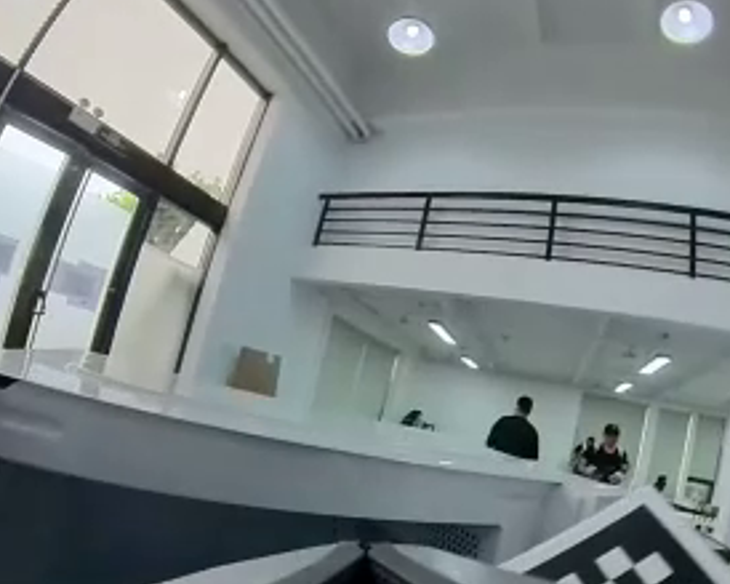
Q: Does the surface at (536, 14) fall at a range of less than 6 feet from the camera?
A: No.
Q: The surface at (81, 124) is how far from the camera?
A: About 9.6 feet.
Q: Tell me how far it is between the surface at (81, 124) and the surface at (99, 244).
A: About 3.4 feet.
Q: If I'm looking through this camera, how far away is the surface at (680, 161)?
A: About 11.7 feet.
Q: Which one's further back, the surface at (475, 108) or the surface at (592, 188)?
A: The surface at (475, 108).
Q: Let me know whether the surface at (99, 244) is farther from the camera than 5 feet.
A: Yes.
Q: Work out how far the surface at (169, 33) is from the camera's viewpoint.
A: About 11.7 feet.
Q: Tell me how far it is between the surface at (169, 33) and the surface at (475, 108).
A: About 11.5 feet.
